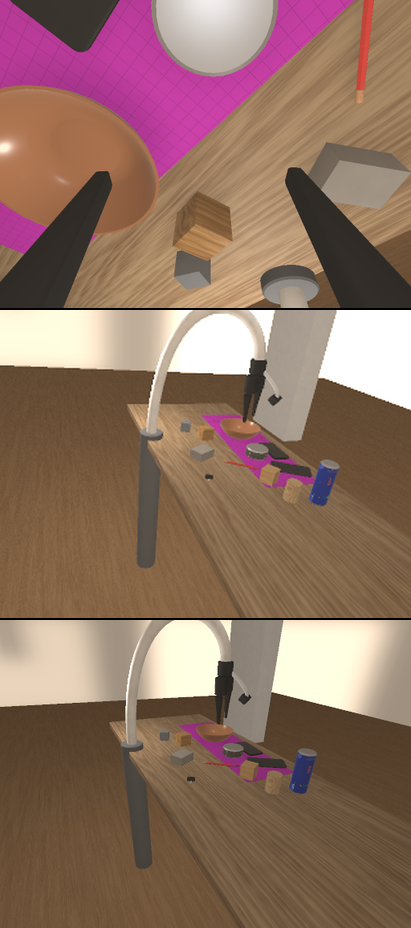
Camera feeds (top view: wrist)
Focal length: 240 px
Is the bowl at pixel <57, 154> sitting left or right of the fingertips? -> left
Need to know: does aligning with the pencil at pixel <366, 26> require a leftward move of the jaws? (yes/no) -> no
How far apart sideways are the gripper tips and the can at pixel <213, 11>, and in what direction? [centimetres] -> right: 1.1 cm
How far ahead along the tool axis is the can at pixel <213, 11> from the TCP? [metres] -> 0.095 m
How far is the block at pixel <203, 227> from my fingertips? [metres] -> 0.165 m
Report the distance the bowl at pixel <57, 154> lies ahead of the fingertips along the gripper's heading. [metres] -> 0.135 m
